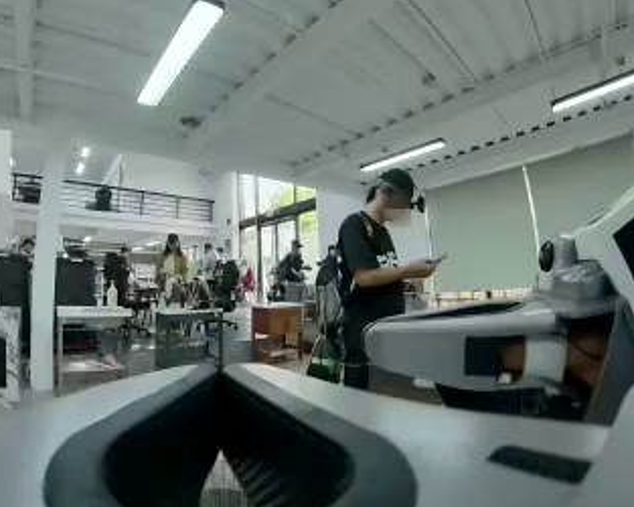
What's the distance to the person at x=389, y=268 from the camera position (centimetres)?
Maybe 145.5 centimetres.
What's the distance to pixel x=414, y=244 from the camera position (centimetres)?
Maybe 541.8 centimetres.
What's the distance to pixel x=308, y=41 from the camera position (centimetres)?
Maybe 192.1 centimetres.
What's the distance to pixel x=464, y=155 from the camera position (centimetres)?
Maybe 476.3 centimetres.
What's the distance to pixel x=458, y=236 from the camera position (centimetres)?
Maybe 510.0 centimetres.
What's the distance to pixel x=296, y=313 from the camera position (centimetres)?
Maybe 416.0 centimetres.
